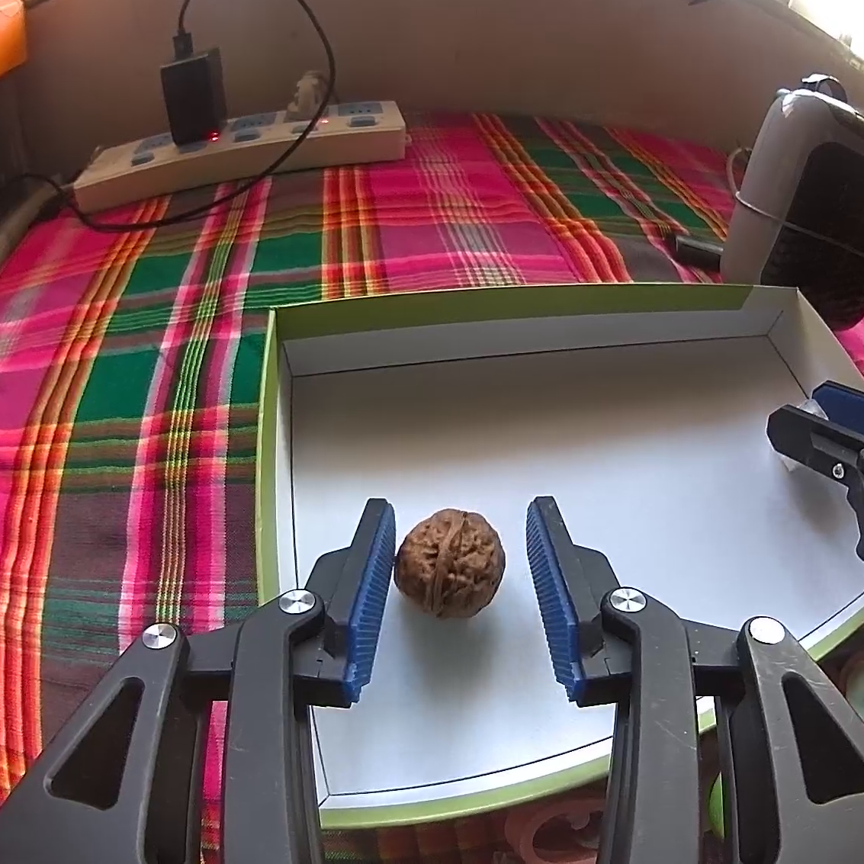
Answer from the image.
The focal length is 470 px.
With a depth crop keeping only points farther than some threshold, which of the power strip or the brown walnut could be kept while the other is removed?
Options: the brown walnut | the power strip
the power strip
Which side of the power strip needs a block so the brown walnut can't slide sideways into it, right or left, from the camera's view?
Options: left | right
right
Which one, the brown walnut or the black charger, is not the rightmost of the two?
Options: the brown walnut | the black charger
the black charger
Does `assert z(the black charger) <= z(the brown walnut)` pass, with z the distance along the camera's optical axis?
Options: yes | no
no
Because of the power strip, which side of the frame is the safe lane, left or right?
Options: left | right
right
